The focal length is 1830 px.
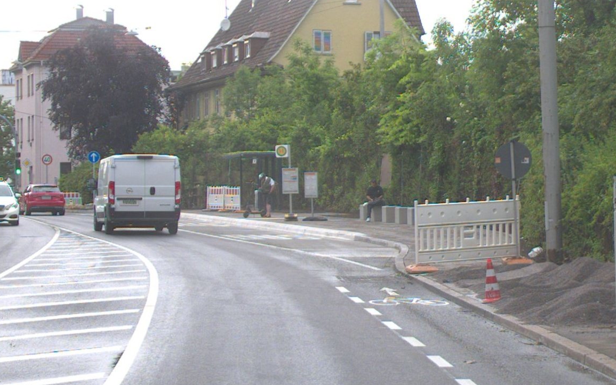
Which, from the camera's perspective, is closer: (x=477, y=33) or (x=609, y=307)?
(x=609, y=307)

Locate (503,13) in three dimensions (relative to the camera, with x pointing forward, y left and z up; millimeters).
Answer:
(44169, -4734, 4306)

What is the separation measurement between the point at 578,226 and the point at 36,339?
12.5m

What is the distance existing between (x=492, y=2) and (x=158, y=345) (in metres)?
28.4

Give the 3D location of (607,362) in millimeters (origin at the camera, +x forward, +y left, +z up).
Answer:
(14855, -2449, -1383)

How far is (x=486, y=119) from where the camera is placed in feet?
172

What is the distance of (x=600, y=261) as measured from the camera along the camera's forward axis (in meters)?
23.2

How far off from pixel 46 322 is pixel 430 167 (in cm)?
4180

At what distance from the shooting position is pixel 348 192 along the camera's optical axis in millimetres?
75062

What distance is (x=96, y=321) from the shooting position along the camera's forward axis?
19.7 meters

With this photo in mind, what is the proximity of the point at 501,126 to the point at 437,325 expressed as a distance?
32.1m

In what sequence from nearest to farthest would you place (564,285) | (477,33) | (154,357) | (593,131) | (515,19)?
(154,357) → (564,285) → (593,131) → (515,19) → (477,33)

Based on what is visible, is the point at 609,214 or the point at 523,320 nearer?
the point at 523,320

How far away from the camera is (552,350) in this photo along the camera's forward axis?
55.8ft

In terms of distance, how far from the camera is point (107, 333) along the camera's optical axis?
59.8ft

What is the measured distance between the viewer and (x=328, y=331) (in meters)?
18.6

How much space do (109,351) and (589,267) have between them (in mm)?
8997

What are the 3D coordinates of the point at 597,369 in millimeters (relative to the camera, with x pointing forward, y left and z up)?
(15262, -2430, -1474)

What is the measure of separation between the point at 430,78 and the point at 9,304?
35910 millimetres

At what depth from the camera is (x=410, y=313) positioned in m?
21.3

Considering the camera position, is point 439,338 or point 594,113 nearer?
point 439,338

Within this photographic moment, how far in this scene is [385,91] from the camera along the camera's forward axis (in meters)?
68.5

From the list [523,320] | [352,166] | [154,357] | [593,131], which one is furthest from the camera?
[352,166]
